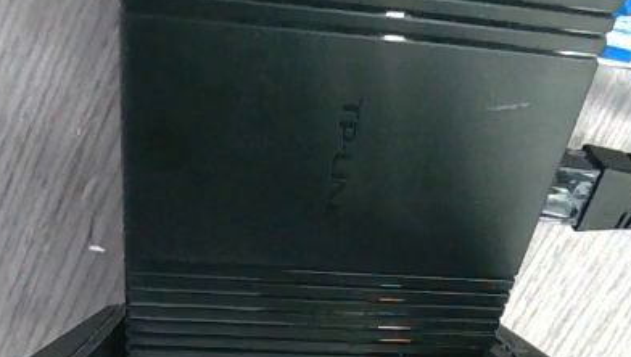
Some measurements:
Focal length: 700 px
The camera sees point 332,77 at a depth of 97 mm.
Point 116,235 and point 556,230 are 99 mm apart.
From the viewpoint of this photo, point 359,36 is 94 mm away.
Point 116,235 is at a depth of 145 mm.
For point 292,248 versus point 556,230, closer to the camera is point 292,248.
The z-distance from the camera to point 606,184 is 127 mm.
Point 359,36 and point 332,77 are 7 mm apart.
